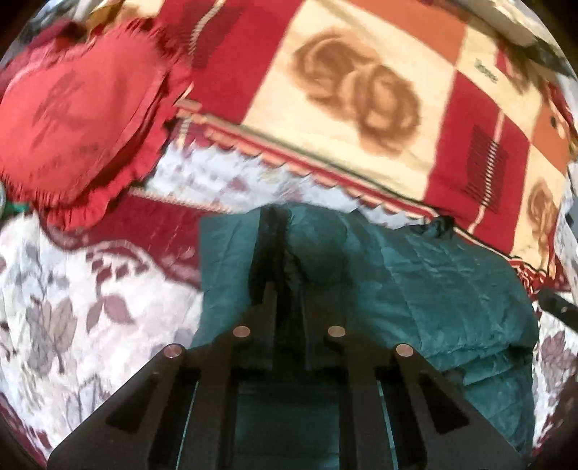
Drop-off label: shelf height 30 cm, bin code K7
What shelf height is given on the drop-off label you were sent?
30 cm
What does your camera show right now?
Dark gripper fingers are in front of a rumpled dark teal garment lying on patterned floral bedding, with a red ruffled cushion at the upper left.
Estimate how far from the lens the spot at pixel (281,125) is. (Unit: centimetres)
27.0
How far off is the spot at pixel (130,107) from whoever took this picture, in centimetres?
22.6
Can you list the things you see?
Teal garment, red ruffled cushion, patterned bedding, dark gripper fingers
